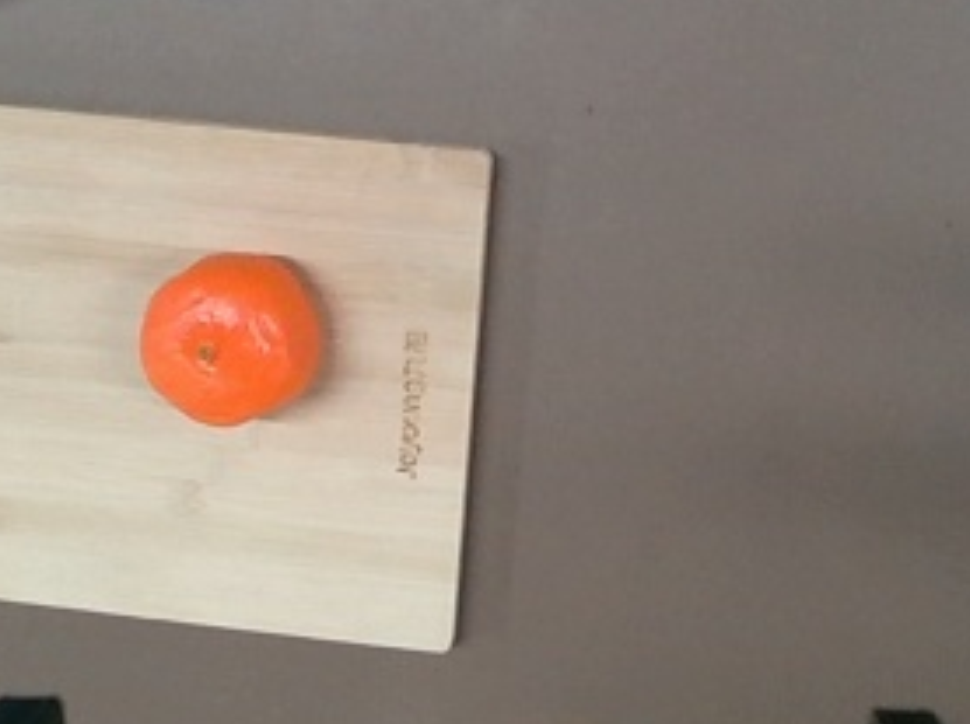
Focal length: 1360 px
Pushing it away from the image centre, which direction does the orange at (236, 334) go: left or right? left
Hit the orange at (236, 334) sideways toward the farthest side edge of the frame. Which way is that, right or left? right
